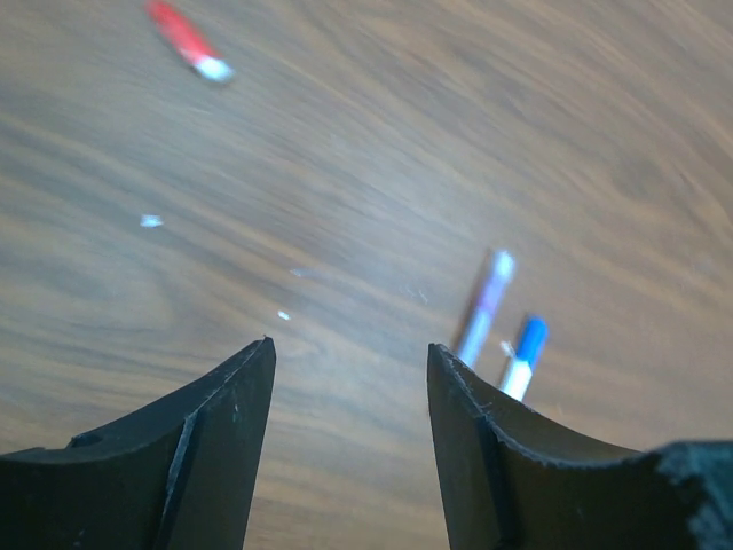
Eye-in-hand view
Gripper fingertips to the blue-capped pen at pixel 520,369, straight line: at most 30 cm? Write 1 for yes and 0 for no.
=> 1
left or right: which way must the blue cap at pixel 533,338 shift to be centred horizontally in the frame?
=> left
In the frame, are the gripper jaws left or right of the purple-grey pen at pixel 499,275?
=> left
which way does the purple-grey pen at pixel 499,275 move in the image to get to the blue-capped pen at pixel 520,369, up or down?
=> down
